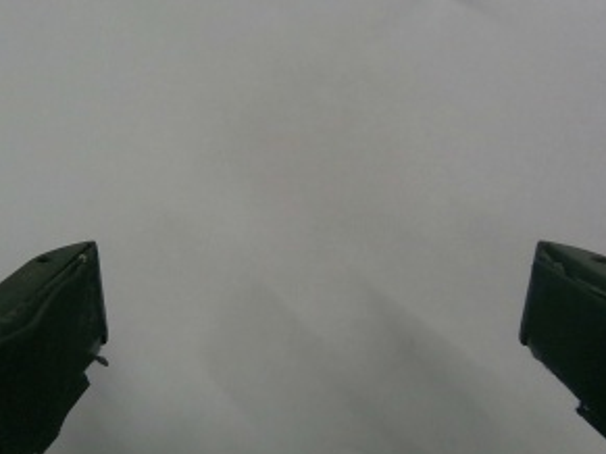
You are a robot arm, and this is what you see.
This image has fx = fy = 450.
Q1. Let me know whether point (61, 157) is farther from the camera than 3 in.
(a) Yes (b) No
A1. (a) Yes

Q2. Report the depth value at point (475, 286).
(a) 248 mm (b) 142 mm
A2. (b) 142 mm

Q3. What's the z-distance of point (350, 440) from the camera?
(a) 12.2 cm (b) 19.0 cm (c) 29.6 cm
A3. (a) 12.2 cm

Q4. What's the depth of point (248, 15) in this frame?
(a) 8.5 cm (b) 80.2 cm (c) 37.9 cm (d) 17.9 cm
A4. (d) 17.9 cm

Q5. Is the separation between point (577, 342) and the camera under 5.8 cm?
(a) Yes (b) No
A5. (b) No

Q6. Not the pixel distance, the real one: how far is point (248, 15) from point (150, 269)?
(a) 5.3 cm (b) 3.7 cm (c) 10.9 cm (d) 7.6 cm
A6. (c) 10.9 cm

